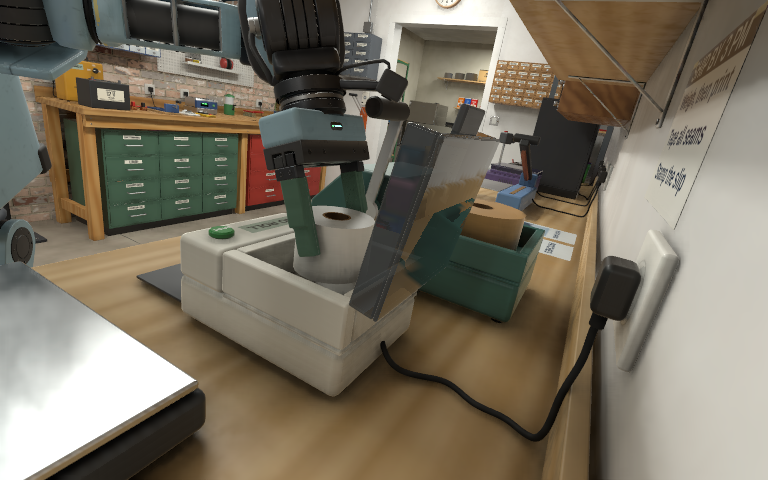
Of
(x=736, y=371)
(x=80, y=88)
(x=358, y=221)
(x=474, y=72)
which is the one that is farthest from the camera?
(x=474, y=72)

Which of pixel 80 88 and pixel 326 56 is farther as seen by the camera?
pixel 80 88

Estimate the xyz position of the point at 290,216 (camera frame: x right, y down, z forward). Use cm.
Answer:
(-8.6, -2.2, 34.8)

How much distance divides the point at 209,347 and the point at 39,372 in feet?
0.471

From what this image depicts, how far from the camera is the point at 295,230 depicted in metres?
0.353

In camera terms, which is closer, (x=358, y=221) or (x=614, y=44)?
(x=358, y=221)

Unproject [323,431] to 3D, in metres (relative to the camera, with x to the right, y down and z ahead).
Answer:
(-0.050, 0.159, 0.313)

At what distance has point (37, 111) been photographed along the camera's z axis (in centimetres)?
263.9

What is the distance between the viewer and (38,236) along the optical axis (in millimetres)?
2543

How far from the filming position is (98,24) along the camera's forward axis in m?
0.523

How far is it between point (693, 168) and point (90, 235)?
330.8 cm

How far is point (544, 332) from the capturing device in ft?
1.738

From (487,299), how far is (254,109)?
4326mm

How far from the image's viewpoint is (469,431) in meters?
0.337

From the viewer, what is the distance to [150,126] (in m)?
2.723

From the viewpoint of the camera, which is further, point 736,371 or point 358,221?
point 358,221

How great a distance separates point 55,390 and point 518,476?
340 mm

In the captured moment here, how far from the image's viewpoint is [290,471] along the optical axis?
275 mm

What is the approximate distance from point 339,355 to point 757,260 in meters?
0.269

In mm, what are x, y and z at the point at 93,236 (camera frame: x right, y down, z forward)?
(-2035, -25, 2637)

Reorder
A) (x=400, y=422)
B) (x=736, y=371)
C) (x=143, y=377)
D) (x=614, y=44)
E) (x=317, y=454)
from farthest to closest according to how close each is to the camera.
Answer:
1. (x=614, y=44)
2. (x=400, y=422)
3. (x=317, y=454)
4. (x=143, y=377)
5. (x=736, y=371)

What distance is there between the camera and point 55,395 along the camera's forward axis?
0.803 ft

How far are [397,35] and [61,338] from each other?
4.415 metres
